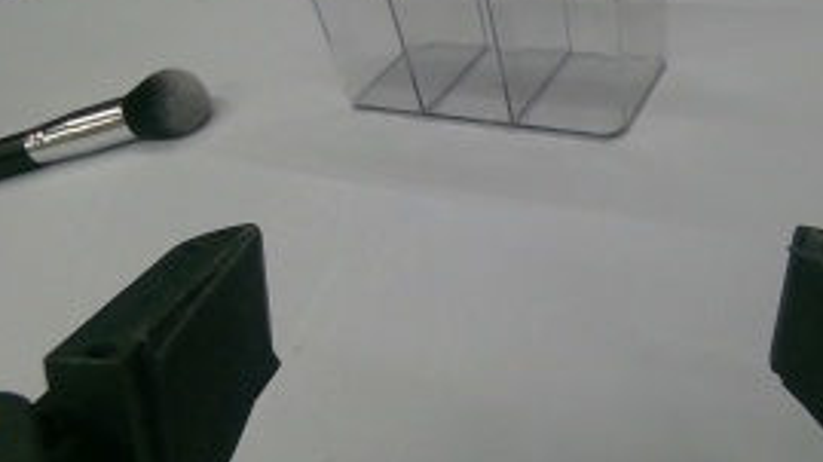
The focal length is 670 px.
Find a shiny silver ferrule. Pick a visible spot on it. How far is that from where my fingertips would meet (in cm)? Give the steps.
Where the fingertips would meet: pixel (522, 286), depth ≈ 11.2 cm
Shiny silver ferrule: pixel (90, 130), depth ≈ 30.7 cm
Forward = object depth - fingertip depth = 30.7 - 11.2 = 19.5 cm
Right of the fingertips ≈ -18.5 cm
Down from the fingertips ≈ -6.1 cm
Straight-line distance = sqrt(forward^2 + right^2 + down^2) = sqrt(19.5^2 + (-18.5)^2 + (-6.1)^2) = 27.6 cm
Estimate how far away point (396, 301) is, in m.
0.203
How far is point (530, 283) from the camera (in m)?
0.197
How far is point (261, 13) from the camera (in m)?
0.405
